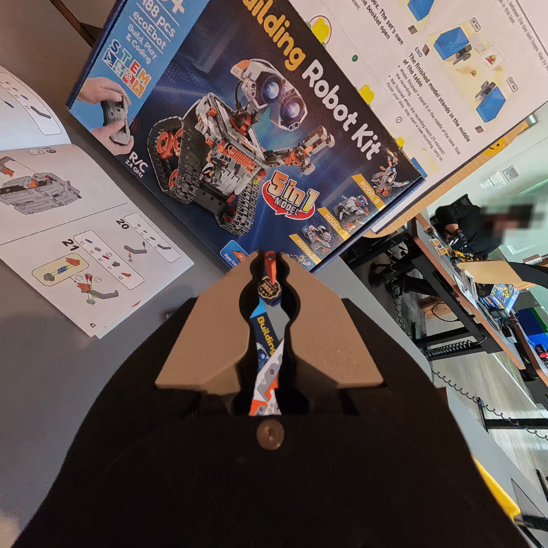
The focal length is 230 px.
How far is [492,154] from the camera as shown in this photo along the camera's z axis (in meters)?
0.281

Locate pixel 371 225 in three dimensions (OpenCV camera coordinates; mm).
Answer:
(108, -54, 254)

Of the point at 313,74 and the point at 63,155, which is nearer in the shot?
the point at 313,74

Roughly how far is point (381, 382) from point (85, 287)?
242 mm

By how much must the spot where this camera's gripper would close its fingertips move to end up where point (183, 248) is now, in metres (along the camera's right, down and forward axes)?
(-0.111, -0.019, 0.134)

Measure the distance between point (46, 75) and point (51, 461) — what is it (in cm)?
40.5

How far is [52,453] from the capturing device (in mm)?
152

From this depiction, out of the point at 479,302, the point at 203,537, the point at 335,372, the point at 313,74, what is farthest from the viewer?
the point at 479,302

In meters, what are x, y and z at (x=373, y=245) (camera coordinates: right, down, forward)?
(0.965, -0.275, 2.224)

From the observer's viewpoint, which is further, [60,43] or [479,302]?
[479,302]

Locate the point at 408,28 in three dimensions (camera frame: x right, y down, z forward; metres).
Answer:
(0.145, -0.265, 0.249)

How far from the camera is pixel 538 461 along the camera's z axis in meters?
2.917

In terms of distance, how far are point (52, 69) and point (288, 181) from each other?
0.332 m

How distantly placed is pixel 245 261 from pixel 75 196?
0.223 meters

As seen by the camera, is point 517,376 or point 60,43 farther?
point 517,376

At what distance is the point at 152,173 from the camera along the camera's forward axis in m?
0.260

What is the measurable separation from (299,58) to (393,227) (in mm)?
226

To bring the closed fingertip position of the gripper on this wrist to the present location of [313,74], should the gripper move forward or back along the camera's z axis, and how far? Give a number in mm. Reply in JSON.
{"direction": "forward", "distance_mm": 61}

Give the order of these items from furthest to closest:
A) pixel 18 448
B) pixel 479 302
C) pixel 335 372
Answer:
pixel 479 302, pixel 18 448, pixel 335 372

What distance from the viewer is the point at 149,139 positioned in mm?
248

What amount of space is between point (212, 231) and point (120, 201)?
0.105 m

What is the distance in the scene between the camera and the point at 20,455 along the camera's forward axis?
0.470ft

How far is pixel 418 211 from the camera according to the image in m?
0.315

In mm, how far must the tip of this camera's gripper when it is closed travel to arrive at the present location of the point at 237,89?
184

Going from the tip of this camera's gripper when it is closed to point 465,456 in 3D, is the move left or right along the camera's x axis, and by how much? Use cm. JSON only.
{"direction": "right", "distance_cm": 4.3}

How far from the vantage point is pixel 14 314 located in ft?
0.556

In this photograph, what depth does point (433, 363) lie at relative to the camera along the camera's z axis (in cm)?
233.5
